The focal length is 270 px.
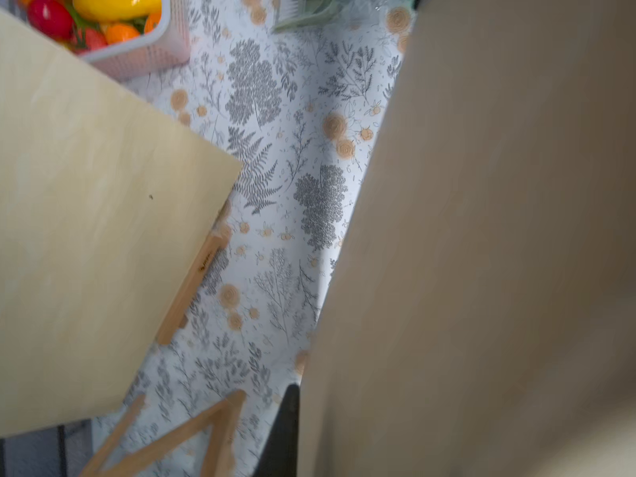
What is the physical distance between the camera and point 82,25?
1.343ft

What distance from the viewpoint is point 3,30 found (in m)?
0.197

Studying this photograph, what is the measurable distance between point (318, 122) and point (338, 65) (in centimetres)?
8.9

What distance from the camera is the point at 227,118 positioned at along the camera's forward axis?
47.7 centimetres

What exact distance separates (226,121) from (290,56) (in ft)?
0.497

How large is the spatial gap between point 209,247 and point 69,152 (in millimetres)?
194

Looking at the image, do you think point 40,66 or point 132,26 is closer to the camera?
point 40,66

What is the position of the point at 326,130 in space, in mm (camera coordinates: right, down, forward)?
(14, -163, 432)

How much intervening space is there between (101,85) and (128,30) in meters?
0.253

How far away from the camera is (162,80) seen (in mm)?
513

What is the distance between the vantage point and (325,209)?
0.425 meters

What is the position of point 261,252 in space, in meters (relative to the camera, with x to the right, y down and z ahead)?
(-0.093, 0.021, 0.443)

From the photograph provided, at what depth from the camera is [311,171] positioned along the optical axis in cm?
43.5

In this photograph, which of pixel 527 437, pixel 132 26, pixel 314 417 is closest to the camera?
pixel 527 437

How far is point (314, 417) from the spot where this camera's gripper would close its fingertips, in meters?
0.011

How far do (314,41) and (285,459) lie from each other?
51.7 cm

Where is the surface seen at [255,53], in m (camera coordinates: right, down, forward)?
(-0.111, -0.304, 0.467)

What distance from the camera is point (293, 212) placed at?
437 millimetres

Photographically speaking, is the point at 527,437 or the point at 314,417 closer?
the point at 527,437

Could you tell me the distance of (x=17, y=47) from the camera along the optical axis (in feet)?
0.668

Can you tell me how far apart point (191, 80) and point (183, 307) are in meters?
0.390

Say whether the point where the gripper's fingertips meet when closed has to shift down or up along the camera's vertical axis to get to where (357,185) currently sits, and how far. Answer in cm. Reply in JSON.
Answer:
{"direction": "up", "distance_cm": 12.7}

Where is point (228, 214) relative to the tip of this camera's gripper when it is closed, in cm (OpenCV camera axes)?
(-15.5, -8.8, 36.8)

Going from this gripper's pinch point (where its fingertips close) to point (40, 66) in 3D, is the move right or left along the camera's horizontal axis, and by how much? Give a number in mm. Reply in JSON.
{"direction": "left", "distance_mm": 226}

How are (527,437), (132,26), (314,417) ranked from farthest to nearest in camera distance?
(132,26), (314,417), (527,437)

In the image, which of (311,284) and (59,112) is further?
(311,284)

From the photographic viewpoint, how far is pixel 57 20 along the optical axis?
0.397 meters
